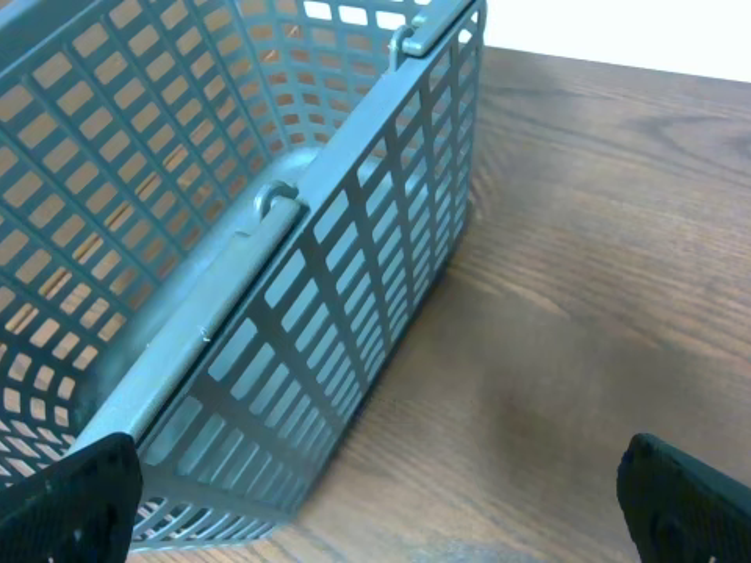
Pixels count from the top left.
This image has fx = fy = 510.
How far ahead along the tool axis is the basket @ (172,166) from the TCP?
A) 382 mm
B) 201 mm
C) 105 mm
A

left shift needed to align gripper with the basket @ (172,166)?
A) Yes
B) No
A

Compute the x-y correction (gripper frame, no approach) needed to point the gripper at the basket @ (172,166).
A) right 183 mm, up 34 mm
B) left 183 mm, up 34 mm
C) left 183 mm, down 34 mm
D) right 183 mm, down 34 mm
C

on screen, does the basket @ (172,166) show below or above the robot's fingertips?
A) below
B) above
B

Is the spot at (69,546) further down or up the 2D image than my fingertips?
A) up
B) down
B

